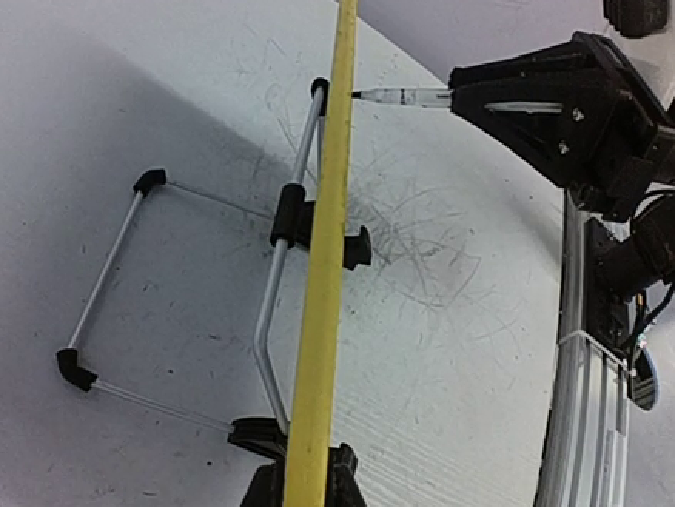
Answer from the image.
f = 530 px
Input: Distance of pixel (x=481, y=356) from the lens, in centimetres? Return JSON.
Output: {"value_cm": 41.9}
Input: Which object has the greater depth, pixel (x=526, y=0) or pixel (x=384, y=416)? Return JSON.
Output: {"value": "pixel (x=526, y=0)"}
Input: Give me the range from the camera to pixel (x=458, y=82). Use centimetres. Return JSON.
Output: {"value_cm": 25.3}
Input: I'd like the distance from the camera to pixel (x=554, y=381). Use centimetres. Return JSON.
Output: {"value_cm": 45.3}
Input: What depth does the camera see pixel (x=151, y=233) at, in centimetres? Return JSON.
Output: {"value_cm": 32.0}
